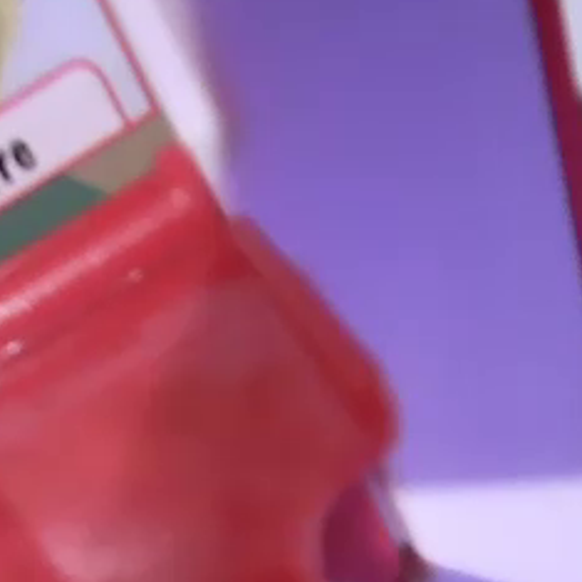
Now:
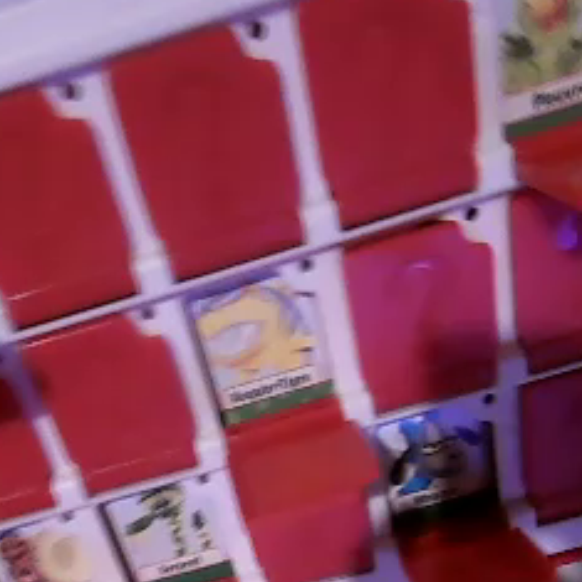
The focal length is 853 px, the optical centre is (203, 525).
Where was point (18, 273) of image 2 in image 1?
out of view
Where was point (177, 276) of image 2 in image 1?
out of view
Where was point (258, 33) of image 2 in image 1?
out of view
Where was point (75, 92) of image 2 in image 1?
out of view
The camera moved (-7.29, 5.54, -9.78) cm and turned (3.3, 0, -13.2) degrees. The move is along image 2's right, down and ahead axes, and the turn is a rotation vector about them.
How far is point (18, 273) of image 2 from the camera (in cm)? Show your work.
Match in image 1: out of view, so can't triangulate
Depth by eye: about 15.4 cm
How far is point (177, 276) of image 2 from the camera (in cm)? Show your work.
Match in image 1: out of view, so can't triangulate
Depth by eye: about 15.6 cm
